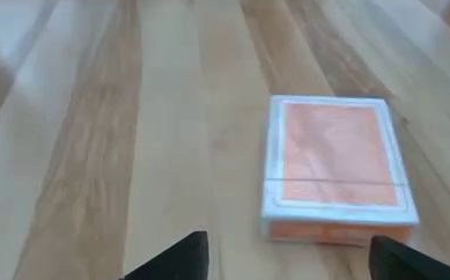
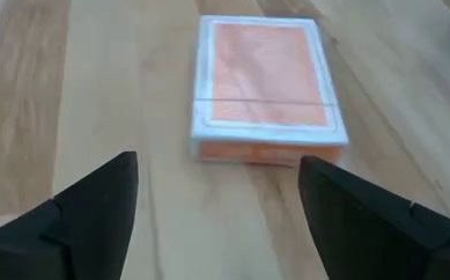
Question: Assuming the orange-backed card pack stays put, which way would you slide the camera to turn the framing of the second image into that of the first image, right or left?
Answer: Left

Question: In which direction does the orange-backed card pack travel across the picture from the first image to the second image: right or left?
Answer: Left

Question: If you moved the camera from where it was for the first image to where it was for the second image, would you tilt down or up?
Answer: Down

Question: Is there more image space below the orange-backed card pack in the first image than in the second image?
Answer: No

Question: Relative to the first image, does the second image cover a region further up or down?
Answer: Down

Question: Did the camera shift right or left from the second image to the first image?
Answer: Left

